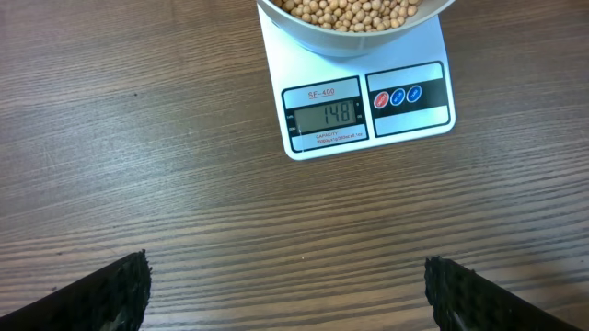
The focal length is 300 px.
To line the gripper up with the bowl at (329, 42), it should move 0.02 meters to the right and 0.06 meters up.
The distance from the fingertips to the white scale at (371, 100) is 0.20 meters.
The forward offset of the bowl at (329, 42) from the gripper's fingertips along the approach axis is 0.14 meters.
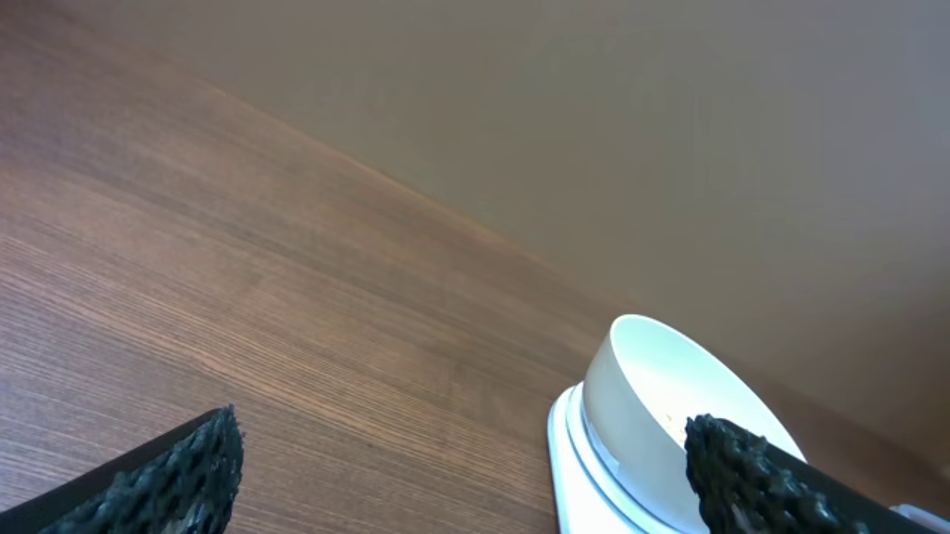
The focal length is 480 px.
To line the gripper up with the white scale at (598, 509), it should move 0.08 meters to the right and 0.20 meters down.
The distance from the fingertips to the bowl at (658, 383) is 0.35 meters.
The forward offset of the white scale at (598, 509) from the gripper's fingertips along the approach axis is 0.14 meters.
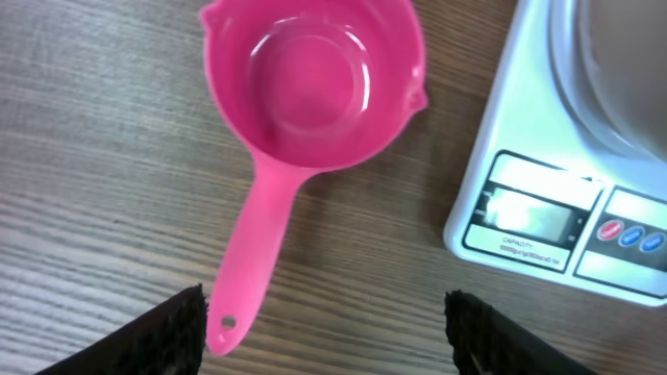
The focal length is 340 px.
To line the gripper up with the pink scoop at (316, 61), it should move 0.01 meters to the left and 0.05 meters up.
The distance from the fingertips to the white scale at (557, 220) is 0.15 meters.
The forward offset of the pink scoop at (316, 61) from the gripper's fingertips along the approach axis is 0.11 meters.
